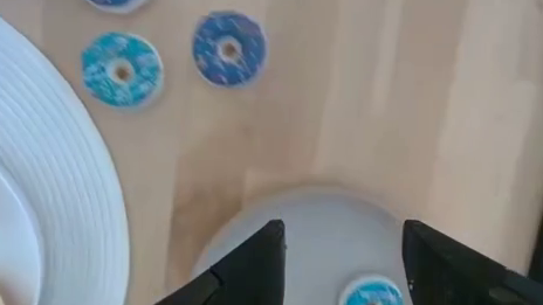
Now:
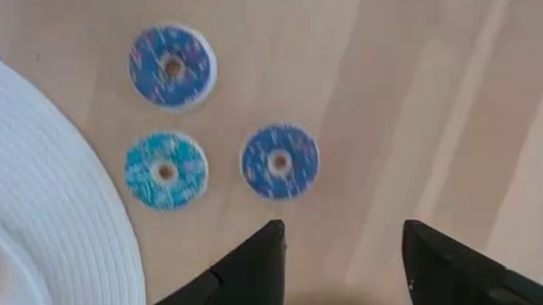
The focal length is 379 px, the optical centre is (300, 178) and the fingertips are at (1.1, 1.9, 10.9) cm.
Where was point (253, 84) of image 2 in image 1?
out of view
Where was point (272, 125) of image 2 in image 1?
[216, 13]
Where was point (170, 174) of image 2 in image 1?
[127, 75]
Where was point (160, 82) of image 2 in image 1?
out of view
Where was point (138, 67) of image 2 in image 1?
out of view
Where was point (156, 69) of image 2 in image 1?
out of view
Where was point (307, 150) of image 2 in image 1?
[253, 33]
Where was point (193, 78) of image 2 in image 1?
out of view
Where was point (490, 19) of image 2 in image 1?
out of view
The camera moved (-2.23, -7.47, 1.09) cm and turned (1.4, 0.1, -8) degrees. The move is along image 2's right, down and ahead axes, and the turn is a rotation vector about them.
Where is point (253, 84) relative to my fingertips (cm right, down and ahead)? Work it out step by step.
Same point in image 1: out of view, so can't triangulate
Estimated depth ≈ 23.6 cm
Right of the camera = (x − centre x) × depth / focal length = (253 − 300) × 23.6 / 379 = -2.9 cm
Down from the camera = (y − centre y) × depth / focal length = (84 − 178) × 23.6 / 379 = -5.9 cm
From the fingertips = (right, down, depth) − fingertips = (-2.9, -5.9, 23.6) − (1.1, 1.9, 10.9) = (-4.0, -7.8, 12.7) cm
Would the fingertips close on that exact spot? no
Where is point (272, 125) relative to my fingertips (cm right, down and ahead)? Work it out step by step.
Same point in image 1: (216, 13)
Lens distortion: small
Corrected for the turn = (216, 13) rotated by (-1.4, -0.1, 8) degrees = (239, 14)
Disparity in y = 14 − 125 = -111 px
Pixels from centre = 14 − 178 = -164 px
Depth = (focal length × move down − pixels from centre × move ahead) / disparity = (379 × (-7.47) − (-164) × 1.09) / (-111) = (-2831.13 − (-178.76)) / (-111) = -2652.37 / (-111) = 23.9 cm
Right of the camera = (x − centre x) × depth / focal length = (272 − 300) × 23.9 / 379 = -1.8 cm
Down from the camera = (y − centre y) × depth / focal length = (125 − 178) × 23.9 / 379 = -3.3 cm
From the fingertips = (right, down, depth) − fingertips = (-1.8, -3.3, 23.9) − (1.1, 1.9, 10.9) = (-2.9, -5.2, 13.0) cm
Would the fingertips close on that exact spot? no
